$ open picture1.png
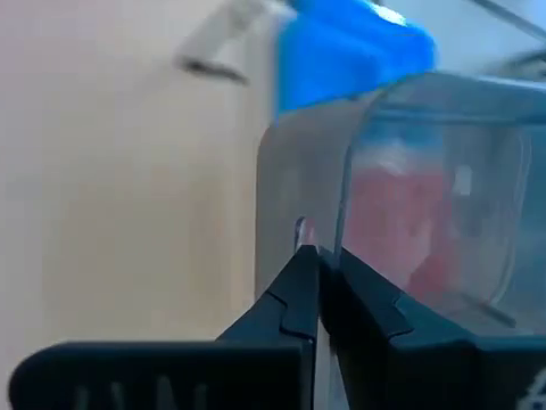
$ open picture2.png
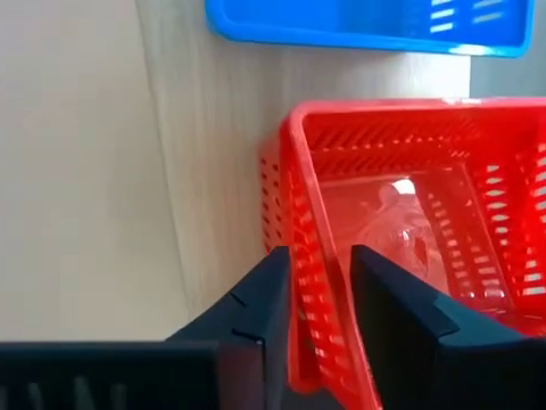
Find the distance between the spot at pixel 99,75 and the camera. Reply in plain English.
28.2 cm.
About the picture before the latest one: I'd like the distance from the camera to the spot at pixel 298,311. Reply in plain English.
It's roughly 6.7 cm from the lens.
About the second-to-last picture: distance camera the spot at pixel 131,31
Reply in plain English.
Close to 41.8 cm.
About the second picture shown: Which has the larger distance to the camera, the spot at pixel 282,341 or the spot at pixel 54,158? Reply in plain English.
The spot at pixel 54,158 is the more distant one.
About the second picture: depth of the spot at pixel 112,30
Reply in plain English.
I'd say 27.9 cm.
